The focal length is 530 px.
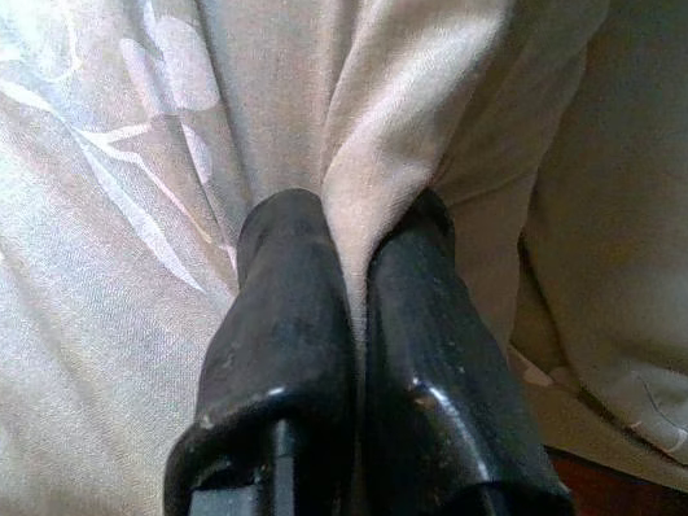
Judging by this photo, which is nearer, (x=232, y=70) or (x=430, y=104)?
(x=430, y=104)

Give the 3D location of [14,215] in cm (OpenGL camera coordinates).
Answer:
(-6.2, 0.8, -9.7)

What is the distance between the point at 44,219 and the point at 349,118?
0.199 ft

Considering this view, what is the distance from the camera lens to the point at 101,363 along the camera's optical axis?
8.7 cm

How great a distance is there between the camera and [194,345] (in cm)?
8.8

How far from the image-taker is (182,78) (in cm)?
9.7

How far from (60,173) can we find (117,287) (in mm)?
26

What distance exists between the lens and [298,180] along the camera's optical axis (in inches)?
3.72

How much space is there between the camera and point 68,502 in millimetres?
88

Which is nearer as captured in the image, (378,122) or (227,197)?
(378,122)

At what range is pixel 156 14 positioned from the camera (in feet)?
0.31

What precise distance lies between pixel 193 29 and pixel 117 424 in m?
0.07

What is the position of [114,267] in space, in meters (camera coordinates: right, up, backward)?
(-0.041, -0.002, -0.092)

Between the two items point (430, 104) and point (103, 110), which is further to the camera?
point (103, 110)

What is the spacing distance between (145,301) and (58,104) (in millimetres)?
44

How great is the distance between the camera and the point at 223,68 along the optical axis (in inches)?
3.79

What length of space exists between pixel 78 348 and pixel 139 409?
0.053ft

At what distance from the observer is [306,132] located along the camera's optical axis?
0.09 m

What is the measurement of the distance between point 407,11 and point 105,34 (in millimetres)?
62

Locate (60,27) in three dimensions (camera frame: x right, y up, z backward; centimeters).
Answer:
(-5.5, 4.5, -10.1)

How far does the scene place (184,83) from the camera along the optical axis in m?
0.10
